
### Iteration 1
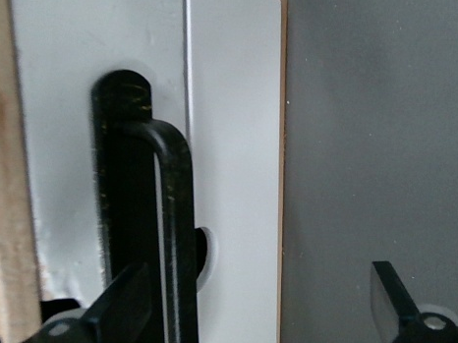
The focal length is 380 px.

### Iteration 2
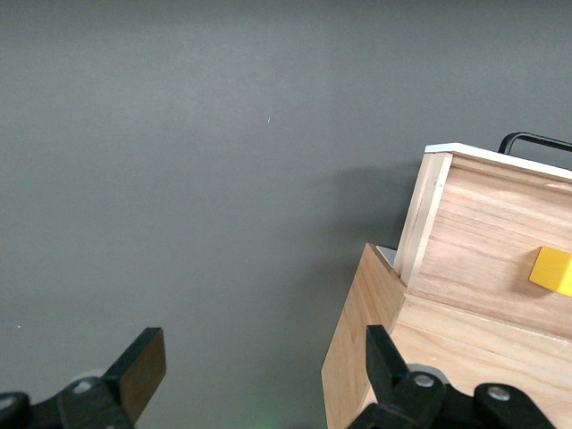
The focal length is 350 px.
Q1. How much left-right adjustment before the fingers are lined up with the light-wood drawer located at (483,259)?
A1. 267 mm to the right

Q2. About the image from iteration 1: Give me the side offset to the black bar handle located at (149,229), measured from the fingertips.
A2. 53 mm to the left

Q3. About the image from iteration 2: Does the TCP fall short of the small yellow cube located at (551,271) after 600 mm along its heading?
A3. no

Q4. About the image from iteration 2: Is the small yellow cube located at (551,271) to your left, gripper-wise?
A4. no

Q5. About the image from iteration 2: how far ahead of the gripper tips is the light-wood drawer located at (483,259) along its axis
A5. approx. 291 mm

